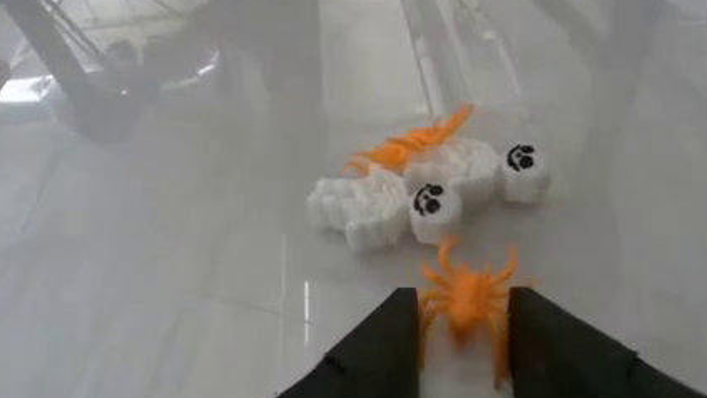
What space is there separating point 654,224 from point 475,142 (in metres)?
0.04

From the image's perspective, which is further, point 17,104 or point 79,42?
point 79,42

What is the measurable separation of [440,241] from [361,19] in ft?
0.34

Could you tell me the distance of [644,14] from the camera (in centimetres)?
17.4

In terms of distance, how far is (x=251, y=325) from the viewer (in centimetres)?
11.4

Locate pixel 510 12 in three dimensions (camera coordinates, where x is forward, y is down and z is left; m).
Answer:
(0.184, -0.064, -0.055)

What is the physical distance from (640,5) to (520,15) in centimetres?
4.2

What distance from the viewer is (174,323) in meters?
0.12

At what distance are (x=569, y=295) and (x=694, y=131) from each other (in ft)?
0.21

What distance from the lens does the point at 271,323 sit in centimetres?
11.4

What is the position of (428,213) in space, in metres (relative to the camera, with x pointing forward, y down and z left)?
(0.116, 0.003, -0.016)

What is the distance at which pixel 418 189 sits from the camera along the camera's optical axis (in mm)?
120

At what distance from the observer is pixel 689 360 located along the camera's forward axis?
94 millimetres

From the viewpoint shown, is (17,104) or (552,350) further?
(17,104)

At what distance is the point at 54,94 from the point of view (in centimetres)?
18.4

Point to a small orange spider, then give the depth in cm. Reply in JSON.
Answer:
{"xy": [465, 298], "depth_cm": 10.6}

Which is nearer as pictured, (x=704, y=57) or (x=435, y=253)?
(x=435, y=253)

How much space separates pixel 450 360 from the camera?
10.2cm
